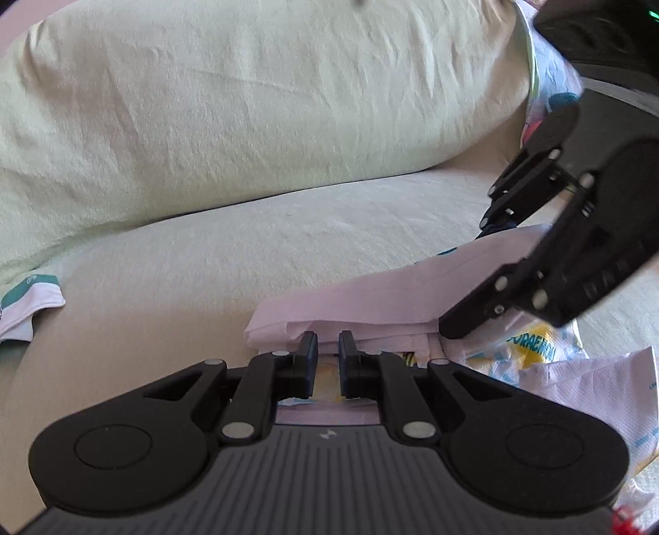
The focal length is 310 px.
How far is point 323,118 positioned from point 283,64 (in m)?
0.090

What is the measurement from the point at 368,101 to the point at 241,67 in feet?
0.575

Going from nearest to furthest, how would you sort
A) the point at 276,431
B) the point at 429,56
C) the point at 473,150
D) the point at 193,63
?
the point at 276,431 < the point at 193,63 < the point at 429,56 < the point at 473,150

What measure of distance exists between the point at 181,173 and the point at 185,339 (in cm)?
22.5

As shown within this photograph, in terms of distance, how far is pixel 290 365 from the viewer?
0.103 metres

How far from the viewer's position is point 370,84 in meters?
0.359

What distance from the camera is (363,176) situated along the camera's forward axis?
44.1 cm

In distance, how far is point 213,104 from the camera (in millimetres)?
299

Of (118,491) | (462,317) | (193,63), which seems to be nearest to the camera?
(118,491)

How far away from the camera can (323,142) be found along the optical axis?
377 mm

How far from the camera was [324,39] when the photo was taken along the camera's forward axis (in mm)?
306

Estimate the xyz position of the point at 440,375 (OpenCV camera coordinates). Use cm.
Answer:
(3.2, 3.1, 8.2)

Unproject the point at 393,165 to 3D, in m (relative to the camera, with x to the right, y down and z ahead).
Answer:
(0.096, -0.163, 0.455)

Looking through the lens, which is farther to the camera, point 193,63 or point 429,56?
point 429,56

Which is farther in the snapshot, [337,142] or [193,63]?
[337,142]

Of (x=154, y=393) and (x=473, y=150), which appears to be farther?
(x=473, y=150)

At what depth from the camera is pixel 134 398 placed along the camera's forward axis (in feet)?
0.206

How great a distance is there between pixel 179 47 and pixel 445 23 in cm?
38.9

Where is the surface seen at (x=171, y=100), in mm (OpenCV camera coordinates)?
(-184, -195, 279)

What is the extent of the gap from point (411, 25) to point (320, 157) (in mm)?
250

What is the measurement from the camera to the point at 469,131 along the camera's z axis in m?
0.480

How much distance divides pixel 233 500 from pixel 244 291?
0.223 m

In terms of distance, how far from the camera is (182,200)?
1.191ft
